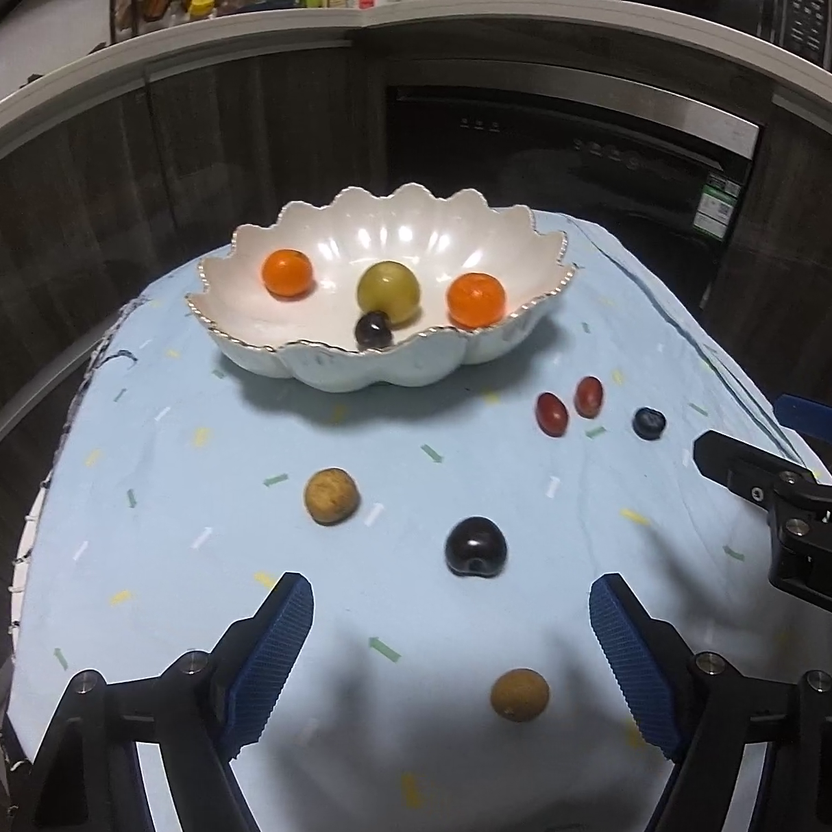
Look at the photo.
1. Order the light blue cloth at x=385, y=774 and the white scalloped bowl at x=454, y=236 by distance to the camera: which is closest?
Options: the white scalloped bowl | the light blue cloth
the light blue cloth
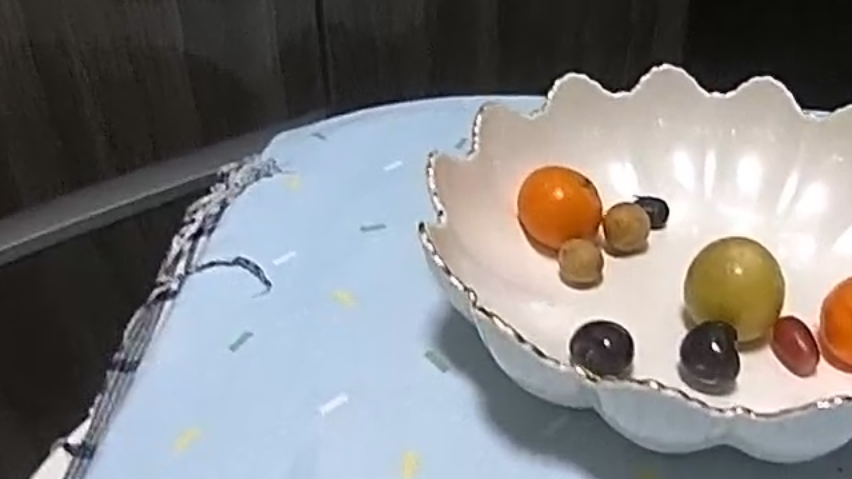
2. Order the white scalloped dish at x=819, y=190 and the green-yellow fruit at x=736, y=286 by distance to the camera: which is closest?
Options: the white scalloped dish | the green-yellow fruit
the green-yellow fruit
